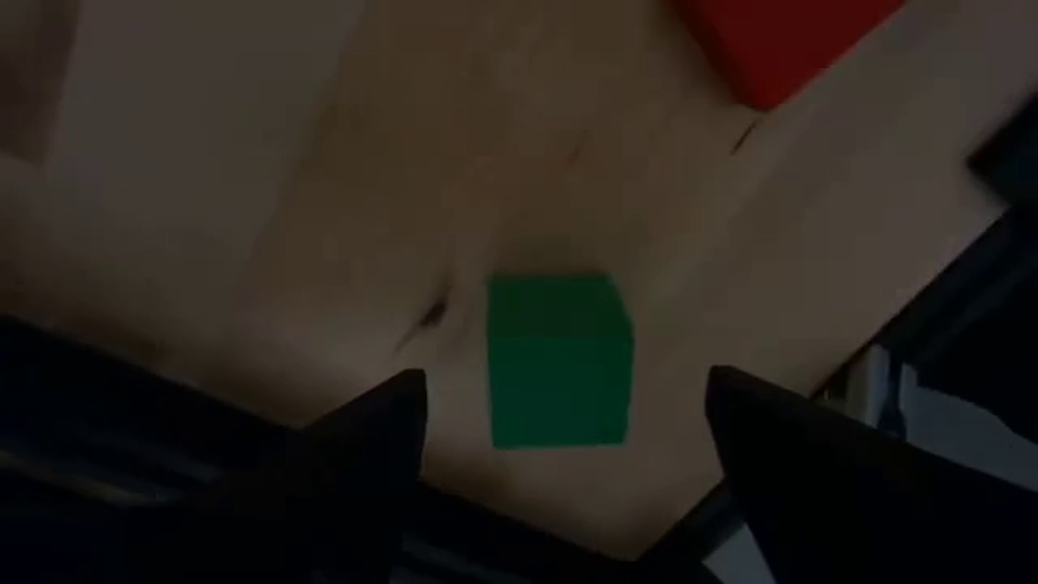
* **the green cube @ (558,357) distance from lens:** 10.5 cm.
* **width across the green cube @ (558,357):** 2.9 cm.
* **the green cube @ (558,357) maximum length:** 4.2 cm.
